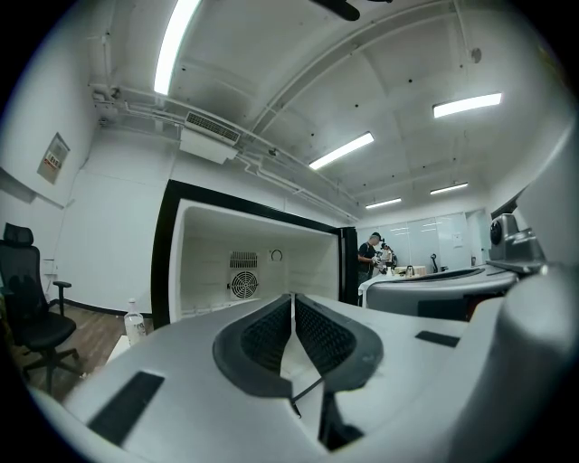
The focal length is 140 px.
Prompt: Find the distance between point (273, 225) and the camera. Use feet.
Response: It's 0.8 feet away.

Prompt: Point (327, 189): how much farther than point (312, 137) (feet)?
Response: It's 5.3 feet farther away.

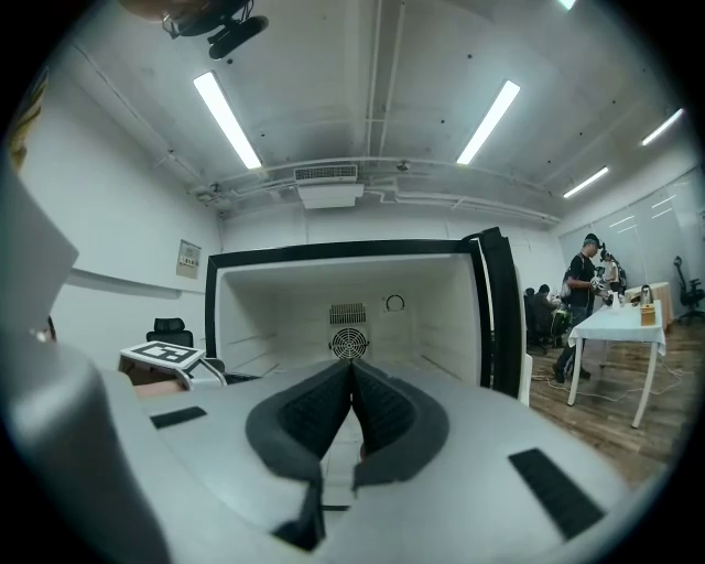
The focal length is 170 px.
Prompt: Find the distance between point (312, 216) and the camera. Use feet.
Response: It's 8.9 feet away.

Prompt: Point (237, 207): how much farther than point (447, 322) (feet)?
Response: It's 7.7 feet farther away.

